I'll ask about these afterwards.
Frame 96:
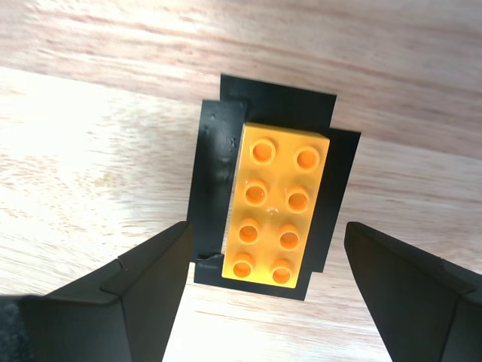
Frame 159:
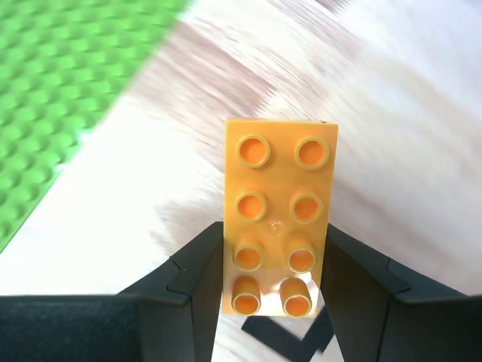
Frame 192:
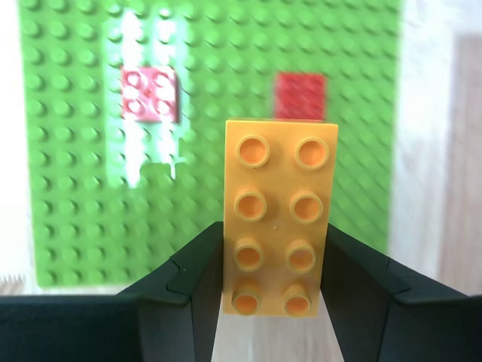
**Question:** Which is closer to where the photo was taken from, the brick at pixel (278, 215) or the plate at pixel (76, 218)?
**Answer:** brick

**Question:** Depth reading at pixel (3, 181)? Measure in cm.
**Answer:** 19.4

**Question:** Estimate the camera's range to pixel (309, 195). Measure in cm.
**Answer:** 8.7

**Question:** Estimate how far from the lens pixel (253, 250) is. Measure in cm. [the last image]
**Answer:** 9.3

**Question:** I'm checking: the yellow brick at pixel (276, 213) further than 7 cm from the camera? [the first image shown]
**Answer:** Yes

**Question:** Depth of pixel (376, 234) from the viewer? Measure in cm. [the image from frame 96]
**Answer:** 9.3

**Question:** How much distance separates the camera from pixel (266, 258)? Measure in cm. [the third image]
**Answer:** 9.4

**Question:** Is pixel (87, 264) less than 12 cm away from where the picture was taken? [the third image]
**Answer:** No

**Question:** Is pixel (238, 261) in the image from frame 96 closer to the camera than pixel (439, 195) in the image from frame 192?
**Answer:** Yes

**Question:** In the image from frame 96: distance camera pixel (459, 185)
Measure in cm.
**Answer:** 13.8

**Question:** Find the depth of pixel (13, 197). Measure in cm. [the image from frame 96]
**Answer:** 14.5

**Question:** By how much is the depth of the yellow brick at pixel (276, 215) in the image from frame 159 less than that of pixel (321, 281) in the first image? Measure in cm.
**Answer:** 6.1

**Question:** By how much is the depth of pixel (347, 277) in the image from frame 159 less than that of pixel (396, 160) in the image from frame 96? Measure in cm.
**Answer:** 5.8

